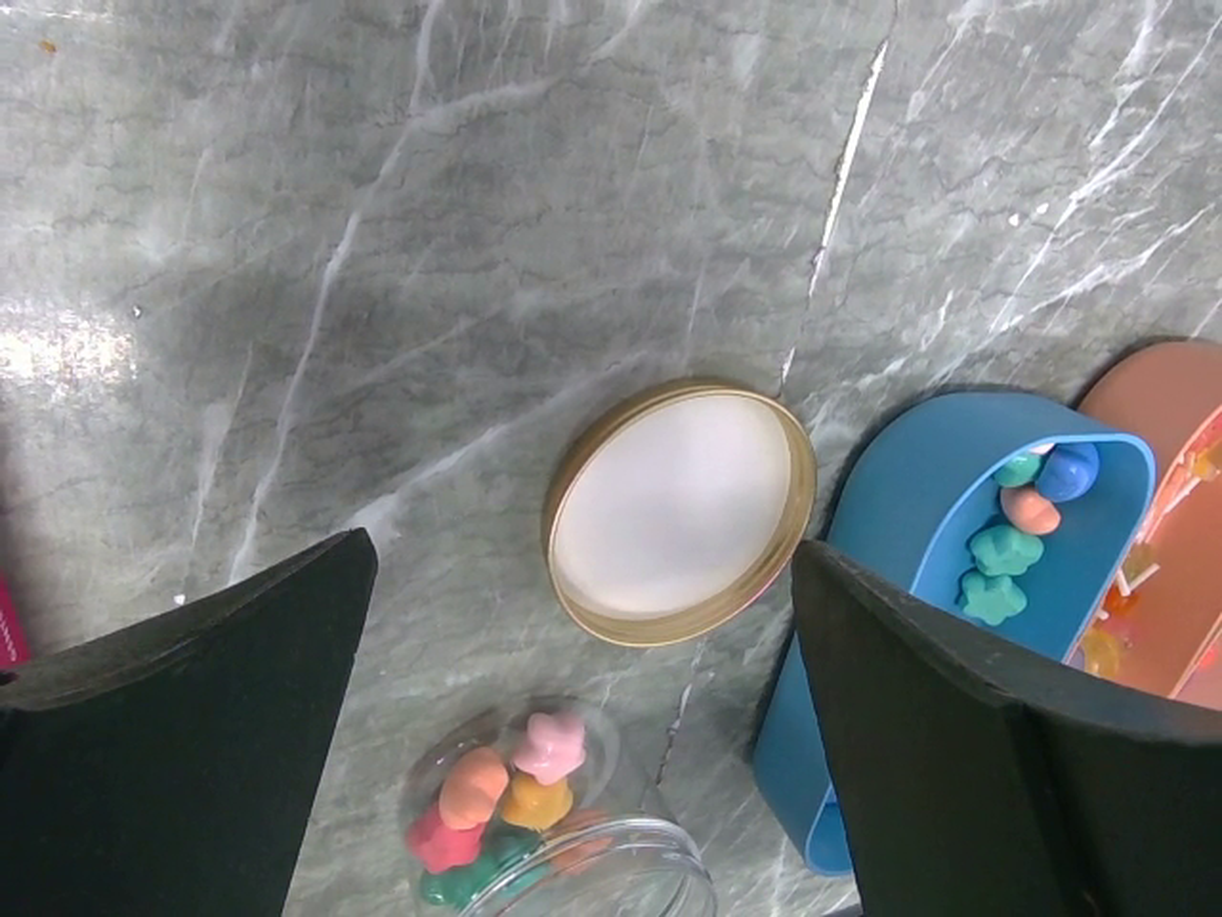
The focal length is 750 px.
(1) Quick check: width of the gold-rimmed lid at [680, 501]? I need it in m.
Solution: I'd put it at 0.086 metres.
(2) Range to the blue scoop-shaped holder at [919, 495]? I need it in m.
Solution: The camera is 0.216 metres from the blue scoop-shaped holder at [919, 495].
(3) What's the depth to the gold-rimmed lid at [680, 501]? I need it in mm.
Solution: Roughly 221 millimetres from the viewpoint.
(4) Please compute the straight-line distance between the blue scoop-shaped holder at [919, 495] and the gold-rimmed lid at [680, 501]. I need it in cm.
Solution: About 6.9 centimetres apart.
